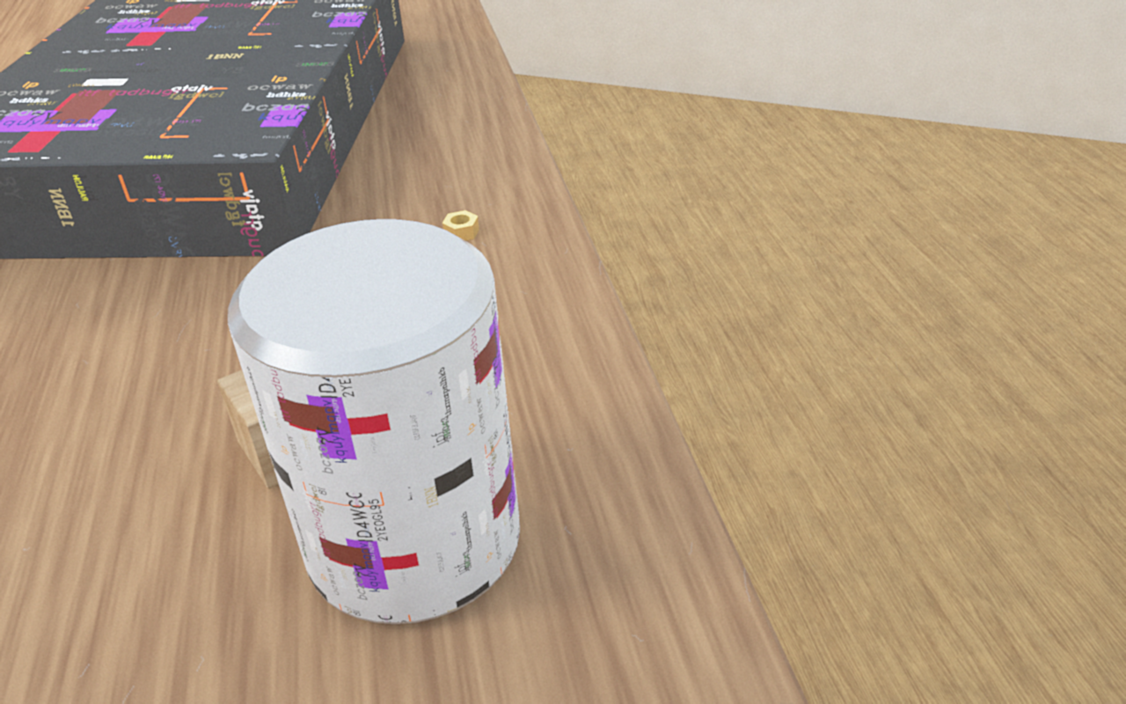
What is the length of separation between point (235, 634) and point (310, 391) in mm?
110

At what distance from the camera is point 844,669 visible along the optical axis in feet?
4.329

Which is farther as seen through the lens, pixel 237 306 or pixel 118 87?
pixel 118 87

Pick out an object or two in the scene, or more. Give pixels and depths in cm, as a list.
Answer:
- nut [462,224]: 49.0 cm

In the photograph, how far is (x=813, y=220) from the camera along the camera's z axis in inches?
88.95

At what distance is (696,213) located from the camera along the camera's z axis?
7.575 feet

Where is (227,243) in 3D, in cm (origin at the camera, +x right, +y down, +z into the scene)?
(-17.0, -5.5, 48.6)

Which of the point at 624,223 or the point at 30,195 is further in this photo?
the point at 624,223

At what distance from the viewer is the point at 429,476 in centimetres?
27.0

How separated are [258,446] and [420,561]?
9.3 cm

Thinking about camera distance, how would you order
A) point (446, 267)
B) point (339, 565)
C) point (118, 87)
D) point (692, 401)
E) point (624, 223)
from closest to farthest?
point (446, 267), point (339, 565), point (118, 87), point (692, 401), point (624, 223)

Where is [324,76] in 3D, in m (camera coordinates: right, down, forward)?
(-0.133, -0.154, 0.537)

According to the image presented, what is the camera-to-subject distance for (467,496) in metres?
0.284

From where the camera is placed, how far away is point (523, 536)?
1.101 feet

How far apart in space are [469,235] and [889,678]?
42.35 inches

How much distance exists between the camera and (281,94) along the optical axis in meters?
0.519

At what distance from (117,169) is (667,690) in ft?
1.170

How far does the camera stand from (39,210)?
47.9 centimetres
